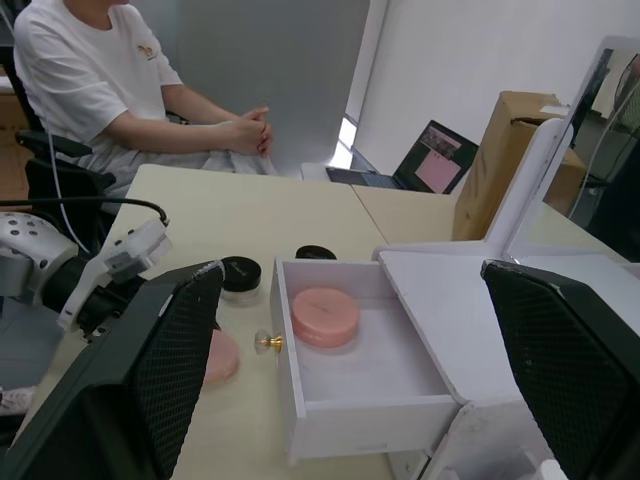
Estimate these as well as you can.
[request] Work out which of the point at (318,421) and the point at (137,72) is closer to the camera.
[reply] The point at (318,421).
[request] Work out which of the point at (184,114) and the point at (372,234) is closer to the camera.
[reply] The point at (372,234).
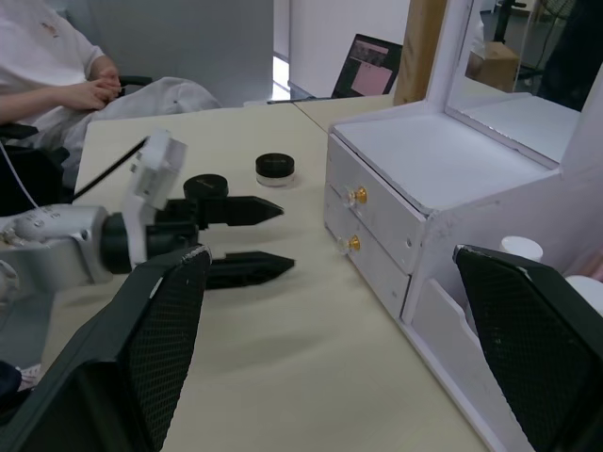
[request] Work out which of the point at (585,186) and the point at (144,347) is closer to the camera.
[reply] The point at (144,347).
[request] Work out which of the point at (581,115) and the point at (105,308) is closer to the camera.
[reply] The point at (105,308).
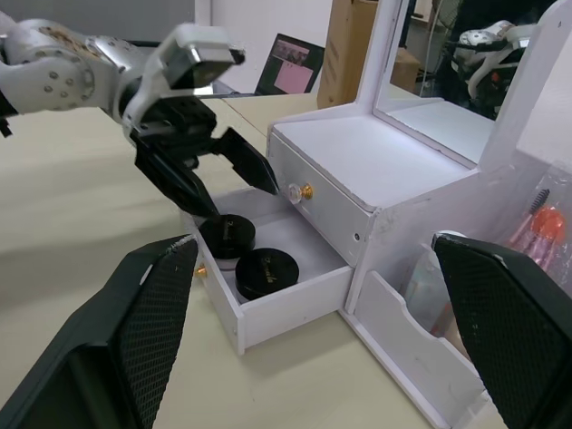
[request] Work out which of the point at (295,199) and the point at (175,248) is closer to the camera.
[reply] The point at (175,248).
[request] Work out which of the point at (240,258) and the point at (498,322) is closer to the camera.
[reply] The point at (498,322).
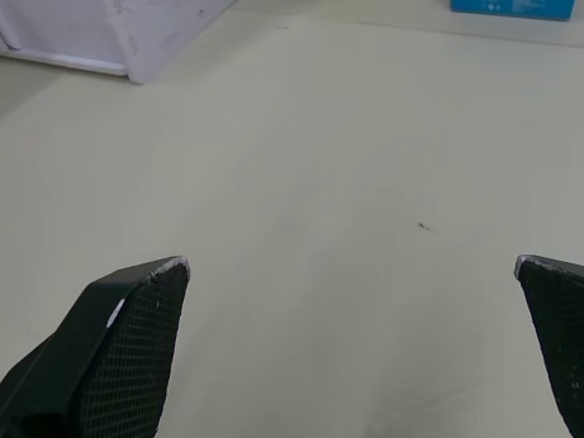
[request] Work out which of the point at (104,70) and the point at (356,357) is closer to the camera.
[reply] The point at (356,357).
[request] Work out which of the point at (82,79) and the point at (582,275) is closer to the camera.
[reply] The point at (582,275).
